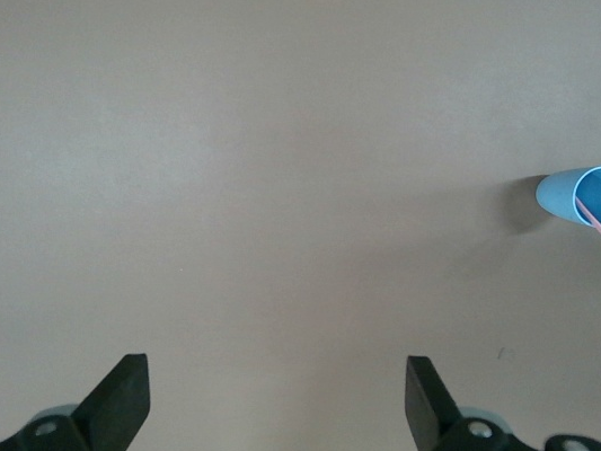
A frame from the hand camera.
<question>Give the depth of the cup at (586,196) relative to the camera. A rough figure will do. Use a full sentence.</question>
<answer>The estimated depth of the cup at (586,196) from the camera is 60 cm.</answer>
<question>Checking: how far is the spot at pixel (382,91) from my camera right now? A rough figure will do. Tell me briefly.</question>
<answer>The spot at pixel (382,91) sits 61 cm from the camera.</answer>
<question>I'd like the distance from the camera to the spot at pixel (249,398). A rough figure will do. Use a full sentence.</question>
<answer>Seen from the camera, the spot at pixel (249,398) lies at a depth of 66 cm.</answer>
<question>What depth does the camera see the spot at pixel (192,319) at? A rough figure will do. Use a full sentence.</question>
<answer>The z-distance from the camera to the spot at pixel (192,319) is 64 cm.</answer>
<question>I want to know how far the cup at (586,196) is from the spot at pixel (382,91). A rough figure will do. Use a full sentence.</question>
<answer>Measured in 3D, the distance from the cup at (586,196) to the spot at pixel (382,91) is 32 cm.</answer>
